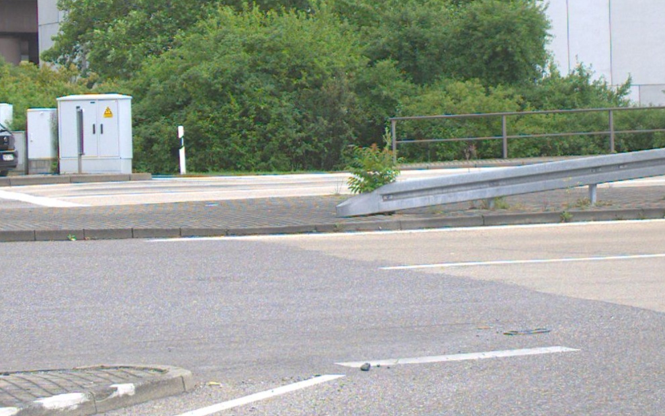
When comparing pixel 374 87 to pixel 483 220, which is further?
pixel 374 87

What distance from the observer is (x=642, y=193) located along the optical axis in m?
29.1

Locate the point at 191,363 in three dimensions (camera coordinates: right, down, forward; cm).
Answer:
(-81, 89, 1326)

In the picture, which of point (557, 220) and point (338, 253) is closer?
point (338, 253)

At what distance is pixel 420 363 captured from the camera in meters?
13.2

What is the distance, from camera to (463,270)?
19552mm

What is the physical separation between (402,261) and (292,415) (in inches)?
379

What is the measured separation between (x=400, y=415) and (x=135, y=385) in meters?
1.38

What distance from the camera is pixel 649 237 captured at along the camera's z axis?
23.5 m

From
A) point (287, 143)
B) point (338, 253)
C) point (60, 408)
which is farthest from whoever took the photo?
point (287, 143)

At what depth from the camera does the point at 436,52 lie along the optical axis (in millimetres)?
53674

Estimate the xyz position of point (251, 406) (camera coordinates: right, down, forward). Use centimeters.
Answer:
(-40, 97, 1136)

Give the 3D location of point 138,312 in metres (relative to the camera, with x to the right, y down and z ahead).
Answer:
(-1.36, 0.73, 16.13)

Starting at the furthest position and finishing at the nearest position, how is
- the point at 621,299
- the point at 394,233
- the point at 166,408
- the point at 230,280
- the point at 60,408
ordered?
1. the point at 394,233
2. the point at 230,280
3. the point at 621,299
4. the point at 166,408
5. the point at 60,408

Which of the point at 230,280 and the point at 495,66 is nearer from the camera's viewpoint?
the point at 230,280

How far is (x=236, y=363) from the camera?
13254 mm

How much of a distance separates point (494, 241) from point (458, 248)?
4.10ft

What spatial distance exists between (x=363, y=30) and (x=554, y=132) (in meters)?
5.85

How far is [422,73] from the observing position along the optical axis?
52.0 metres

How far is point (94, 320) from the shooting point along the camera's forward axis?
15.6 metres

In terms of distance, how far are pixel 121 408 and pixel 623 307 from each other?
6.17 metres

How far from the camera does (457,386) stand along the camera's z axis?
12.2m

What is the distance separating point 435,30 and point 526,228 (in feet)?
95.7
